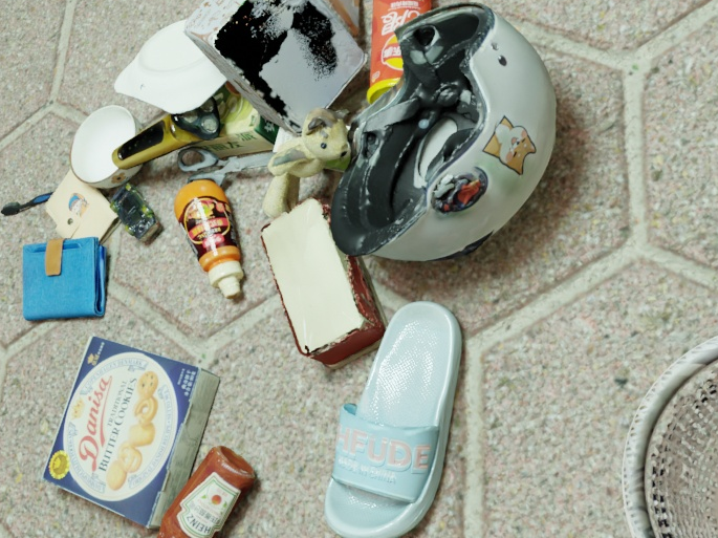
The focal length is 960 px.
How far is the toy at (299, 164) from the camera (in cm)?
105.3
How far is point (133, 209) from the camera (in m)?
1.236
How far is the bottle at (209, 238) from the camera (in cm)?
115.2
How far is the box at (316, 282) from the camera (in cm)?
103.8
